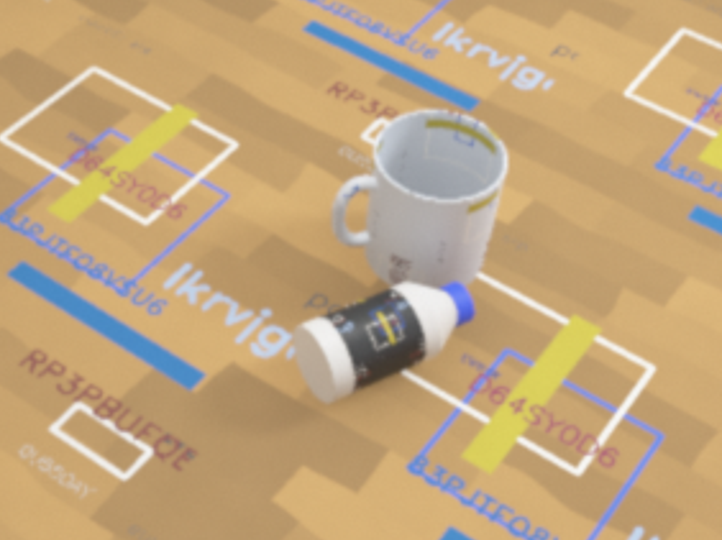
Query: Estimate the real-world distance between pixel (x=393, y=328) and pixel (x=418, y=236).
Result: Around 3.2 in.
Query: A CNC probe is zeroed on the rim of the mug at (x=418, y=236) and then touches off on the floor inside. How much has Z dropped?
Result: Around 3.7 in.
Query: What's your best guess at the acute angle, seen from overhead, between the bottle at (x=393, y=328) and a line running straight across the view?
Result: Around 32 degrees.
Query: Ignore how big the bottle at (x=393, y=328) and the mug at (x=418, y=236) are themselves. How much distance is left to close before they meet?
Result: Around 0.7 in.
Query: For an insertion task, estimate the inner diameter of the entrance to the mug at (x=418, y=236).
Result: Around 3.6 in.
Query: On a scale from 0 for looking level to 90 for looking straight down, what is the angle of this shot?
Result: Around 47 degrees.
